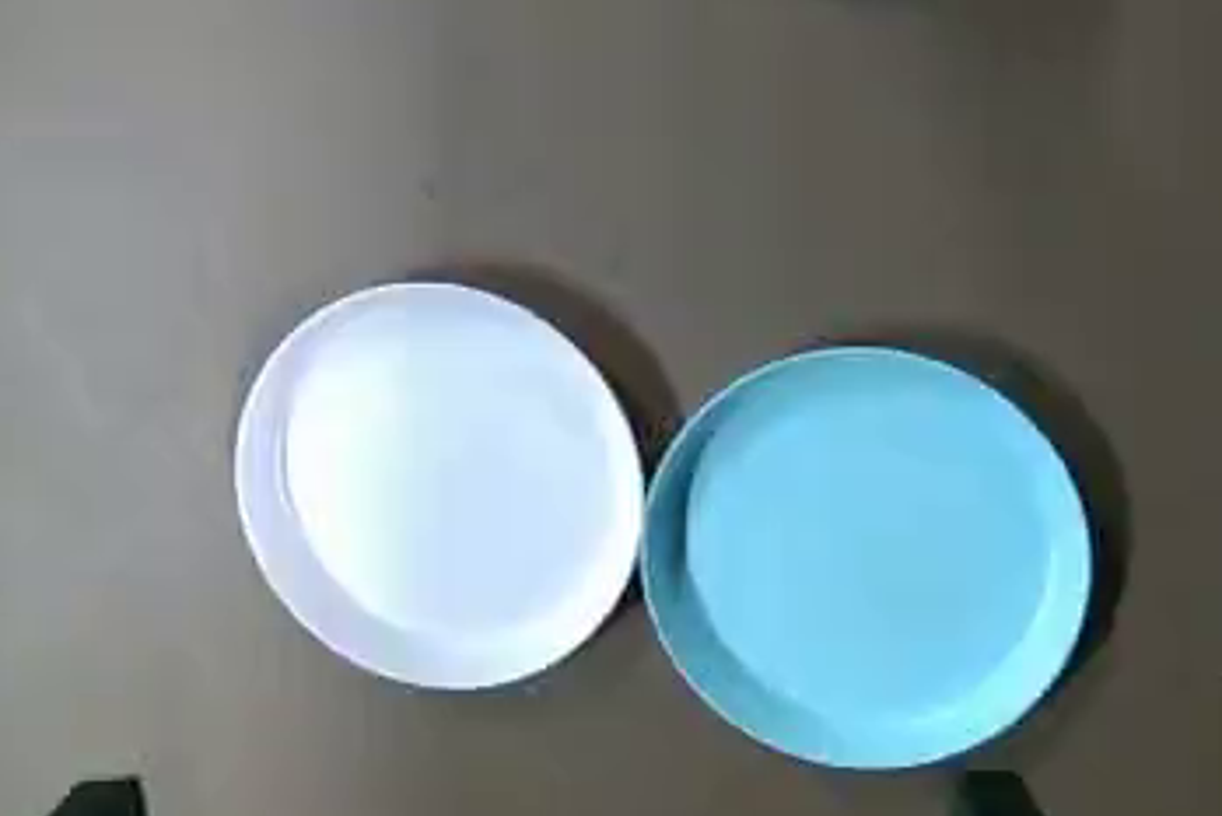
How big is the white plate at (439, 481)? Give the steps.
True size ≈ 18.5 cm
Opposite edges: (290, 336), (590, 635)
Size in the image = √((590 − 290)² + (635 − 336)²) = 424 px
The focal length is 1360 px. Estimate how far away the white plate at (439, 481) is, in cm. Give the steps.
Distance from the camera = focal length × true size ÷ size in the image = 1360 × 18.5 ÷ 424 = 59.3 cm
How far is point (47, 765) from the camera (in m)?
0.678
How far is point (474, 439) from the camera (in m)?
0.595
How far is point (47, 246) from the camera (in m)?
0.624
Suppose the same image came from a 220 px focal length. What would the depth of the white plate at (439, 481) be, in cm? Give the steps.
Distance from the camera = focal length × true size ÷ size in the image = 220 × 18.5 ÷ 424 = 9.6 cm
